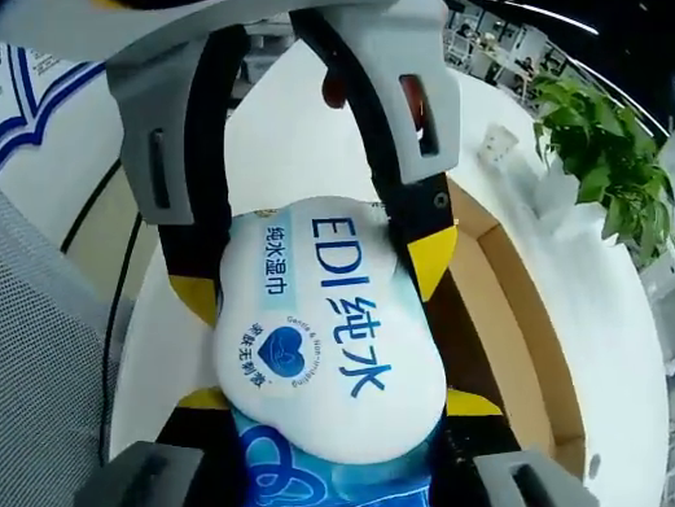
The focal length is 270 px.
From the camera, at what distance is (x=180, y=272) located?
96 millimetres

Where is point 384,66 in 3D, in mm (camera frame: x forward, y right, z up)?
(59, 12, 49)

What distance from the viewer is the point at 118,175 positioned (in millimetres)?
1410

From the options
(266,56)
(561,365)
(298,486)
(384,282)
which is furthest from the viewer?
(266,56)

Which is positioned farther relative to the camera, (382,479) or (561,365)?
(561,365)

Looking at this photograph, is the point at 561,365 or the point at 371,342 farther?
the point at 561,365

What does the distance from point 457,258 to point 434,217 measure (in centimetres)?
16.0

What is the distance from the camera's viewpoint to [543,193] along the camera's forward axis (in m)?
0.421

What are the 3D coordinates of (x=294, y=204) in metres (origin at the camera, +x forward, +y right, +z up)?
(0.112, -0.018, 0.021)

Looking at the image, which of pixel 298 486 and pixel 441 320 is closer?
pixel 298 486

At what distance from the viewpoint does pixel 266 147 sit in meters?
0.398

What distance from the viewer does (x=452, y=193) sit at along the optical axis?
0.801 feet

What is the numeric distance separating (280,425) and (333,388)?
20 millimetres

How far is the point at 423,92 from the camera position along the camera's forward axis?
2.60 inches

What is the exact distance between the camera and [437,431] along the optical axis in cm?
7.1

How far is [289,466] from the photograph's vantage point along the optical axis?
0.063m

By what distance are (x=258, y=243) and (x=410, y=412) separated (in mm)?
78

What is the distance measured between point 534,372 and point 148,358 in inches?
16.14

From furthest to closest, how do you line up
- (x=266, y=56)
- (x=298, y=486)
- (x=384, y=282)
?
(x=266, y=56), (x=384, y=282), (x=298, y=486)

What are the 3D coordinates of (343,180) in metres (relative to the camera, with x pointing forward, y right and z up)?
(0.378, 0.009, 0.103)

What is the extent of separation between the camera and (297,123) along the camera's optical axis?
0.455 meters

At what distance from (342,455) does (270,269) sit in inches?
2.56

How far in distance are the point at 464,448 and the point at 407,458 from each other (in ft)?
0.060
